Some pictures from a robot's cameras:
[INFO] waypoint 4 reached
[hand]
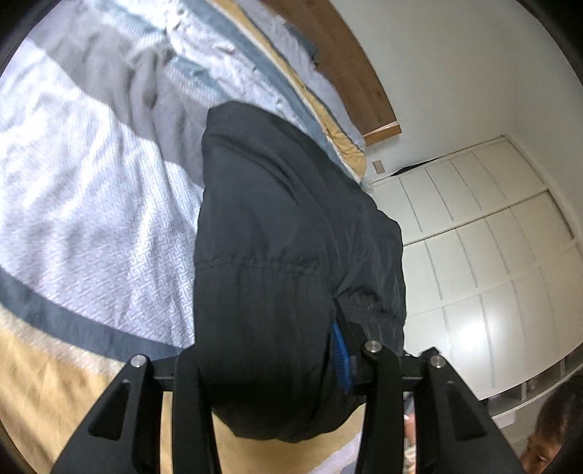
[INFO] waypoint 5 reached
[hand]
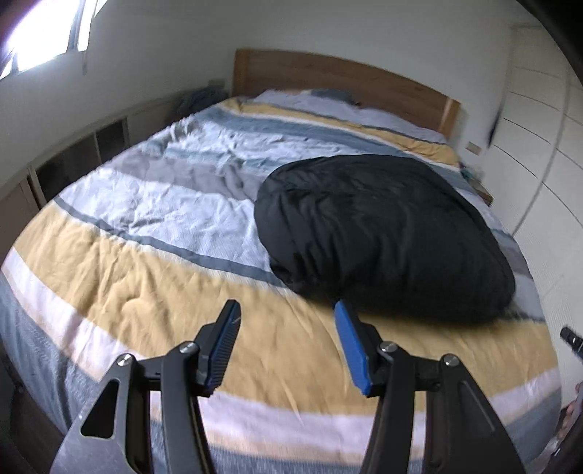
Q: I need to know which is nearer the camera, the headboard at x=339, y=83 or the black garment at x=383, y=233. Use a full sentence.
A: Of the black garment at x=383, y=233 and the headboard at x=339, y=83, the one nearer the lens is the black garment.
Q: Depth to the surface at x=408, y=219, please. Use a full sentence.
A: Looking through the camera, the surface at x=408, y=219 is about 0.31 m away.
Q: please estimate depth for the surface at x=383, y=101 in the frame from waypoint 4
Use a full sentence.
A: The distance between the lens and the surface at x=383, y=101 in the frame from waypoint 4 is 1.35 m.
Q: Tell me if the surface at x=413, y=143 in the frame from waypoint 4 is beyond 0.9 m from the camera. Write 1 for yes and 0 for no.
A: 1
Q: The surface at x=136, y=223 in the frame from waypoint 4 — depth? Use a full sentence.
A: The surface at x=136, y=223 in the frame from waypoint 4 has a depth from the camera of 0.16 m.
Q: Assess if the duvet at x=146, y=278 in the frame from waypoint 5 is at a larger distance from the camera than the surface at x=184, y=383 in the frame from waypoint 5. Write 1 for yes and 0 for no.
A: 1
